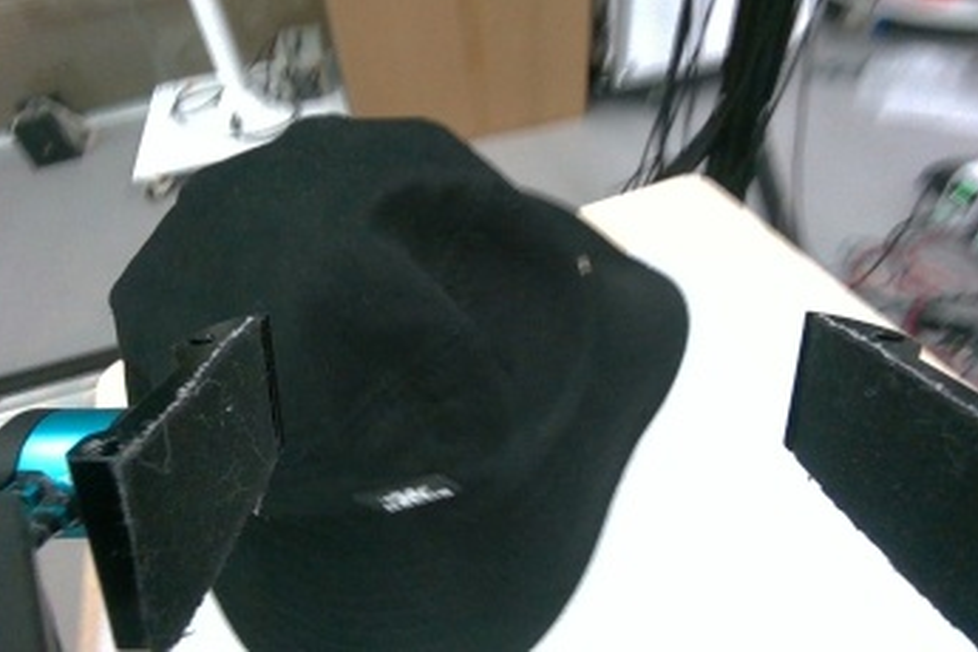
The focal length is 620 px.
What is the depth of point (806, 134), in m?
1.861
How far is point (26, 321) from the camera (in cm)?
151.2
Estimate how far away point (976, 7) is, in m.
2.089
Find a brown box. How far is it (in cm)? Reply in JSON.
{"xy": [460, 43], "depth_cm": 176.3}
